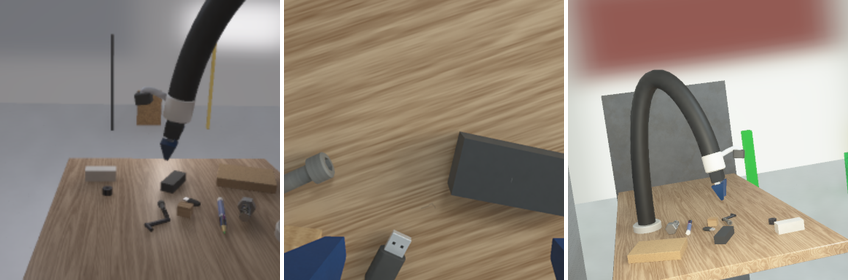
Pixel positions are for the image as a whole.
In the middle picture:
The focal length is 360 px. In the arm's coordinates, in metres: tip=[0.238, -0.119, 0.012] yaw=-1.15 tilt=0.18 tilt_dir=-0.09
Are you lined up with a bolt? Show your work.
Bolt: at (286, 183)
Spot straight below the gripper: (430, 164)
Gap right in the picture: about -0.079 m
Gap up in the picture: about -0.006 m
Picture right, in the arm's axes = (cos(yaw), sin(yaw)) = (cos(-1.15), sin(-1.15)) = (0.408, -0.913)
Picture up, in the arm's axes = (-sin(yaw), cos(yaw)) = (0.913, 0.408)
Move = gap right * picture right + gap up * picture up = -0.079 * (0.408, -0.913) + (-0.006) * (0.913, 0.408) = (-0.038, 0.070) m
Target = tip + move = (0.238, -0.119) + (-0.038, 0.070) = (0.200, -0.049) m
Length of the move = sqrt((-0.038)^2 + 0.070^2) = 0.080 m
Lined up (within 0.02 m)? 0.080 >= 0.02, so no
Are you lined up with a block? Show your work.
Block: at (529, 177)
Spot straight below the gripper: (430, 164)
Gap right in the picture: about 0.052 m
Gap up in the picture: about -0.003 m
Picture right, in the arm's axes = (cos(yaw), sin(yaw)) = (cos(-1.15), sin(-1.15)) = (0.408, -0.913)
Picture up, in the arm's axes = (-sin(yaw), cos(yaw)) = (0.913, 0.408)
Move = gap right * picture right + gap up * picture up = 0.052 * (0.408, -0.913) + (-0.003) * (0.913, 0.408) = (0.018, -0.049) m
Target = tip + move = (0.238, -0.119) + (0.018, -0.049) = (0.256, -0.168) m
Length of the move = sqrt(0.018^2 + (-0.049)^2) = 0.052 m
Lined up (within 0.02 m)? 0.052 >= 0.02, so no
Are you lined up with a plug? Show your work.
Plug: at (386, 263)
Spot straight below the gripper: (430, 164)
Gap right in the picture: about -0.026 m
Gap up in the picture: about -0.056 m
Picture right, in the arm's axes = (cos(yaw), sin(yaw)) = (cos(-1.15), sin(-1.15)) = (0.408, -0.913)
Picture up, in the arm's axes = (-sin(yaw), cos(yaw)) = (0.913, 0.408)
Move = gap right * picture right + gap up * picture up = -0.026 * (0.408, -0.913) + (-0.056) * (0.913, 0.408) = (-0.062, 0.001) m
Target = tip + move = (0.238, -0.119) + (-0.062, 0.001) = (0.176, -0.118) m
Length of the move = sqrt((-0.062)^2 + 0.001^2) = 0.062 m
Lined up (within 0.02 m)? 0.062 >= 0.02, so no
